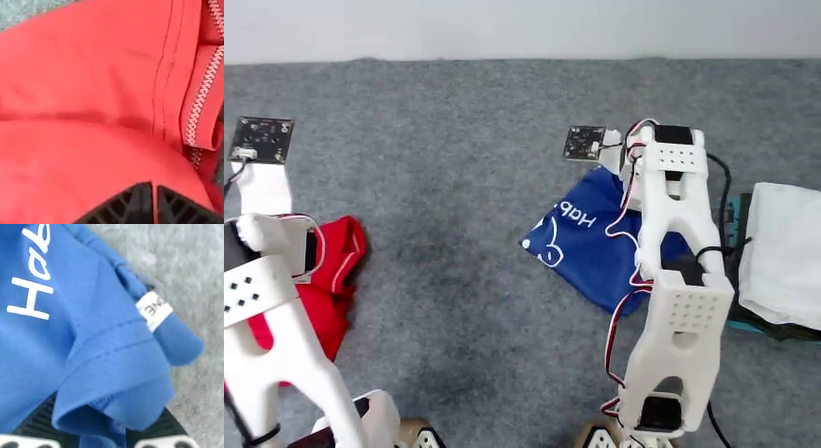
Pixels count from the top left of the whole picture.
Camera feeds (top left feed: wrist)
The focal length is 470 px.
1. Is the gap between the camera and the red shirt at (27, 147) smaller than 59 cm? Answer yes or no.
yes
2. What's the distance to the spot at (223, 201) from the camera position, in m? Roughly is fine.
0.25 m
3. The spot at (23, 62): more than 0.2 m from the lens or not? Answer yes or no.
yes
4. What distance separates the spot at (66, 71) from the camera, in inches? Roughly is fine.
10 in
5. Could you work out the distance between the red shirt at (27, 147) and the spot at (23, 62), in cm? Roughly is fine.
5 cm
